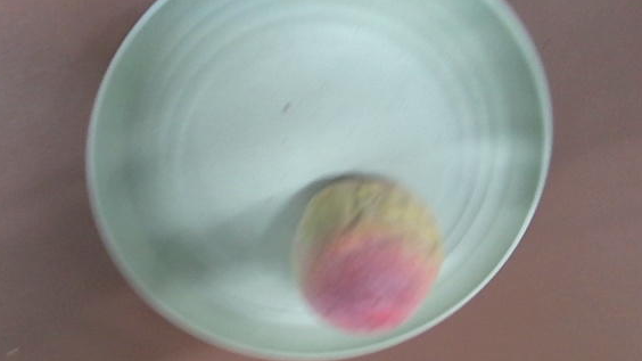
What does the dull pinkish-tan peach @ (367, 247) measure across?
7.6 cm or so.
